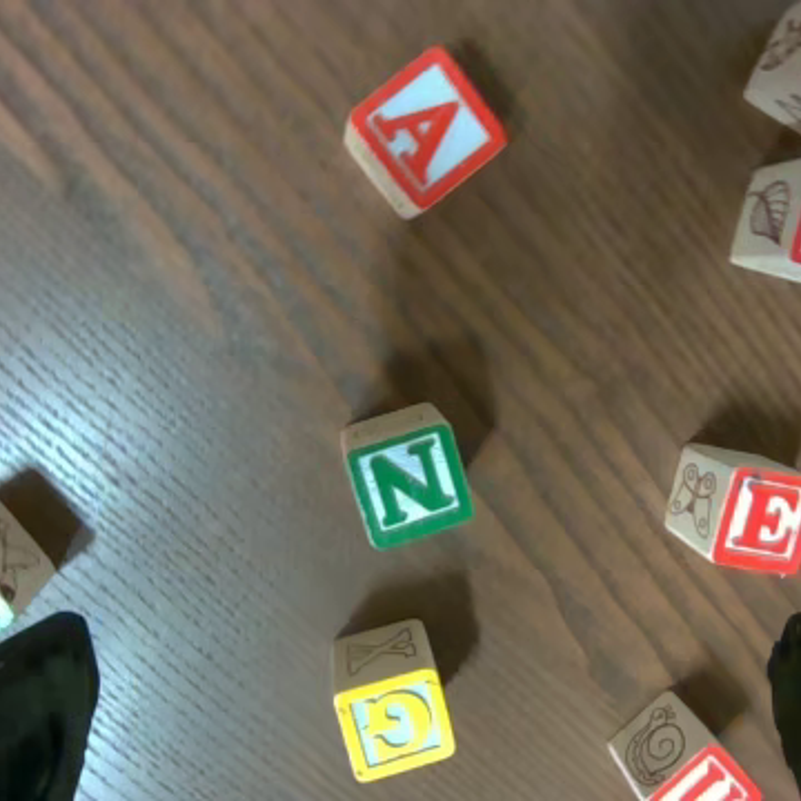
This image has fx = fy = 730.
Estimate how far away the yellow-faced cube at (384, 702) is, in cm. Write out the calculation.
Actual span ≈ 3.0 cm
Endpoints: (339, 714), (442, 687)
Apparent span = sqrt((442 - 339)^2 + (714 - 687)^2) = 106 px
Distance from the camera = focal length * actual span / apparent span = 730 * 3.0 / 106 = 20.7 cm
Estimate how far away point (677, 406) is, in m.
0.23
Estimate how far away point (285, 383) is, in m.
0.21
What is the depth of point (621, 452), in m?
0.23
